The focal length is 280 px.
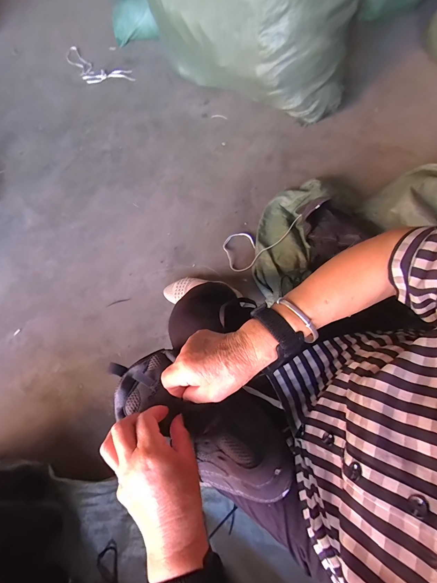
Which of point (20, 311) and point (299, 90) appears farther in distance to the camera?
point (299, 90)

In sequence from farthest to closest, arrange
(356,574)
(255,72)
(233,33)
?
1. (255,72)
2. (233,33)
3. (356,574)

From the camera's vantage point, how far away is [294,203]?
37.20 inches

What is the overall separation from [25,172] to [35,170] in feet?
0.125

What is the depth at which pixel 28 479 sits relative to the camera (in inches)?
24.93

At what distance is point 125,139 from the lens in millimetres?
1161

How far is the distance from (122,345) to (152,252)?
0.320 meters

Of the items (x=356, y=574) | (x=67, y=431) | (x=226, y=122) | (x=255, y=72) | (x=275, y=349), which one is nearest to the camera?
(x=356, y=574)

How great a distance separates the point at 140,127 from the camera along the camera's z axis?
1138 mm

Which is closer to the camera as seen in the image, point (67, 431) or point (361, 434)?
point (361, 434)

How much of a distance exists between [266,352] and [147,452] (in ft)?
0.499

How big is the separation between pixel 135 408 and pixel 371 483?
0.253m

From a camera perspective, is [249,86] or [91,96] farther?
[91,96]

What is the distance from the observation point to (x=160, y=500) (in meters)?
0.253

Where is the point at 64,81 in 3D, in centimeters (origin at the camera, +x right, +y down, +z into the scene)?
(-72.8, -99.3, 128.2)

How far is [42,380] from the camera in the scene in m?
0.806

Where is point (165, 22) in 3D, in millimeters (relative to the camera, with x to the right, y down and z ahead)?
(-182, -922, 929)

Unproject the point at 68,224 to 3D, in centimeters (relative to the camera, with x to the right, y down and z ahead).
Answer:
(-54.1, -24.1, 98.5)

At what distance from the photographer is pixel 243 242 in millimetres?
938

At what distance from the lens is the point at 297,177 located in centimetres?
103.3

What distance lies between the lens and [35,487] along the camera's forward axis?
2.048 ft

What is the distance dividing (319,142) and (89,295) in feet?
3.672

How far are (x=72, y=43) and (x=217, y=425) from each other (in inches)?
73.67
